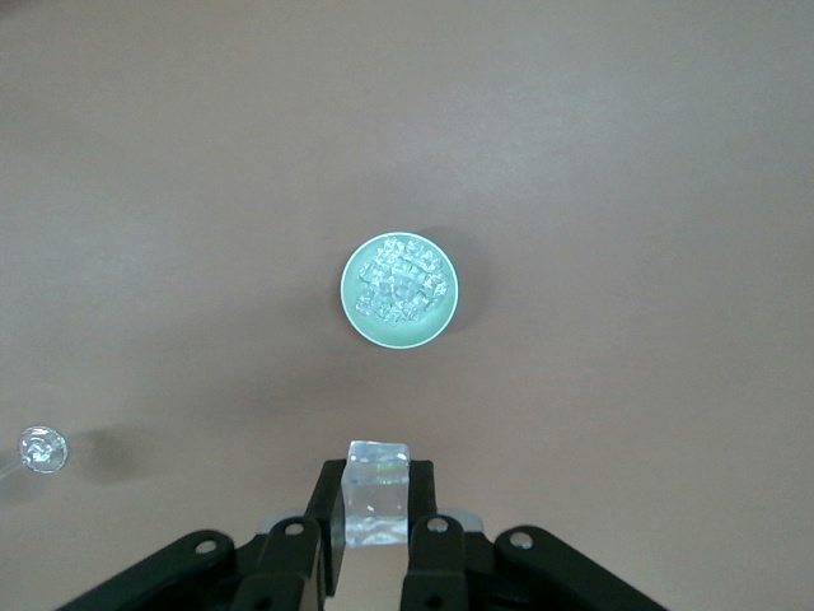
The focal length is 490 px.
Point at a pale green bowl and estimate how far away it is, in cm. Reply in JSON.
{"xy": [408, 334], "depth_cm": 59.8}
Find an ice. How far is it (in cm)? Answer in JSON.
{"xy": [377, 470], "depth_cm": 14.7}
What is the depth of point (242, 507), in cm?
69.3
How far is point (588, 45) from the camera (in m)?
0.552
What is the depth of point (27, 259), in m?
0.639
